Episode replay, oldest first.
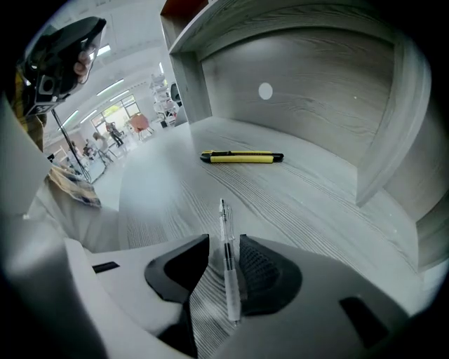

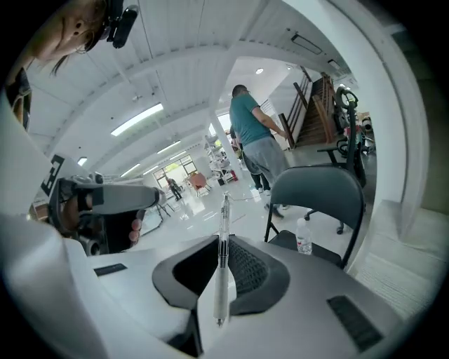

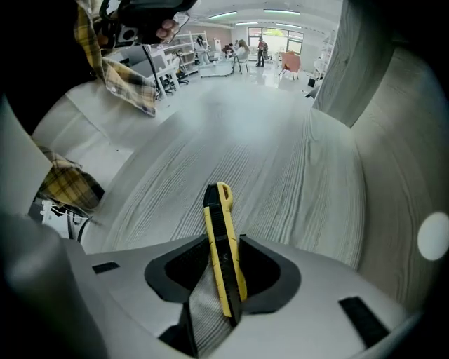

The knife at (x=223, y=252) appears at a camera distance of 100 mm.
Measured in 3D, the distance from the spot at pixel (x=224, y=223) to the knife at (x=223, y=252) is 31 mm.
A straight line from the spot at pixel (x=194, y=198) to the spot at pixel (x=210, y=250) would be 65 mm long.
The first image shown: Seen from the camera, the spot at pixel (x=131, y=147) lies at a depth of 2850 mm.
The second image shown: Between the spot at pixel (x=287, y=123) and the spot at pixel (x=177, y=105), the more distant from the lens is the spot at pixel (x=287, y=123).
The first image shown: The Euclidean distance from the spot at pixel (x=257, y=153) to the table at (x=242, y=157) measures 32 mm.
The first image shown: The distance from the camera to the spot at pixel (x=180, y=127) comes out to 466 mm.
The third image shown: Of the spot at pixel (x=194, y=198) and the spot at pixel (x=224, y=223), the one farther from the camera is the spot at pixel (x=194, y=198).
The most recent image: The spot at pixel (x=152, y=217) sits 126 mm from the camera.
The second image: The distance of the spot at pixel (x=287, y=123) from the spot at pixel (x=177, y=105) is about 3565 mm.
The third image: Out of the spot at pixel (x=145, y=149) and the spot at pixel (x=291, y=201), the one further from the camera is the spot at pixel (x=145, y=149).
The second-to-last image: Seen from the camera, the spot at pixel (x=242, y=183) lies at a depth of 3117 mm.
